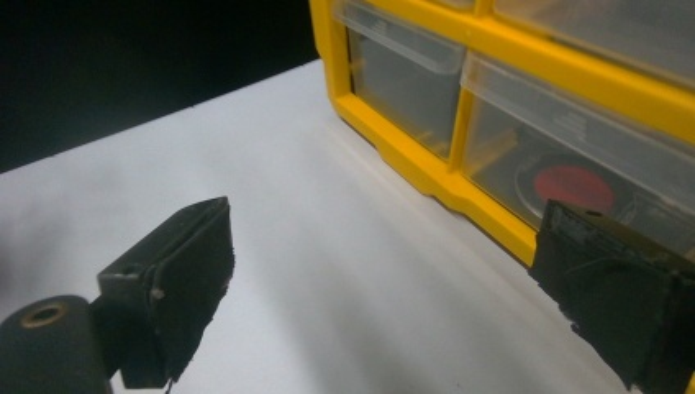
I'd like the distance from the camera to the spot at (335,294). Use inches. Close to 8.1 in.
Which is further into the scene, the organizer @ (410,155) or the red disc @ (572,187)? That would be the organizer.
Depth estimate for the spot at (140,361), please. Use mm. Depth: 63 mm.
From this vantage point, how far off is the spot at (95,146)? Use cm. It's 32.0 cm away.
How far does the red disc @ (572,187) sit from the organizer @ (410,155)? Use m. Estimated: 0.107 m.
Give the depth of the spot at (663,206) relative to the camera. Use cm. Roughly 12.9 cm.
